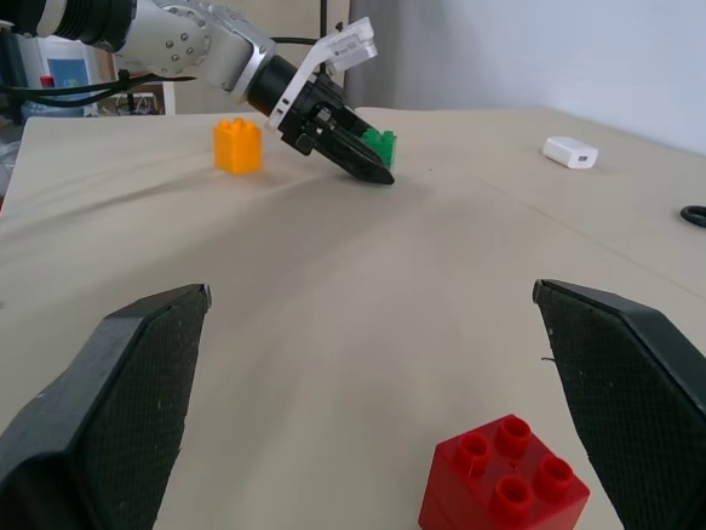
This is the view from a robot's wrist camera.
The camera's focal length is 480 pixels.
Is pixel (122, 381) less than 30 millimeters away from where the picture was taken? No
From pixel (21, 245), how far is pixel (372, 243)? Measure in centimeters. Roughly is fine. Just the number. 22
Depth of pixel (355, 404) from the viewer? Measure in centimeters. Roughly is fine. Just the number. 20
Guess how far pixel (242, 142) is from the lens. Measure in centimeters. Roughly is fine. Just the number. 42
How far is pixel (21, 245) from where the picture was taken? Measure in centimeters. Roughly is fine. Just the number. 30
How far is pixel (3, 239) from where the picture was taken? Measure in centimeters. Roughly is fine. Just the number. 30
